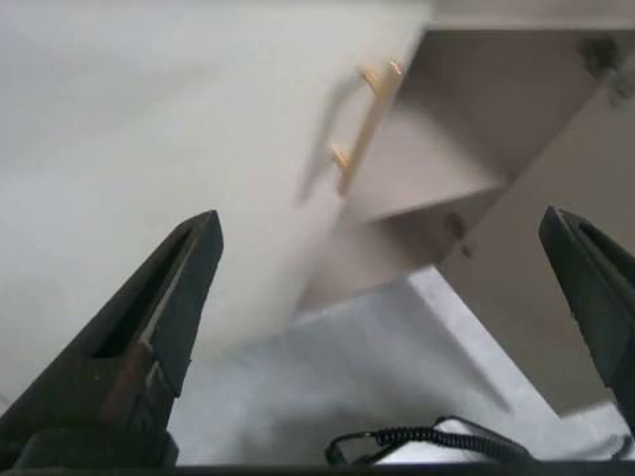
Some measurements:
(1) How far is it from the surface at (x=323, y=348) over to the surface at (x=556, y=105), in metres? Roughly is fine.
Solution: 0.61 metres
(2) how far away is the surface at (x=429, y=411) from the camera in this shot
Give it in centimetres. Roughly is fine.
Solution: 87 centimetres
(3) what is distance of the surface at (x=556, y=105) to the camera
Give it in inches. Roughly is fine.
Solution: 26 inches
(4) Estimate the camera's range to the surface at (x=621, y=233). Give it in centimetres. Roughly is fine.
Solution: 62 centimetres
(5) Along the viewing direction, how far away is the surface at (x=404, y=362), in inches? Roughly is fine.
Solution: 35 inches
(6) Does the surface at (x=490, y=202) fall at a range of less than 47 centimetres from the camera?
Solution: No
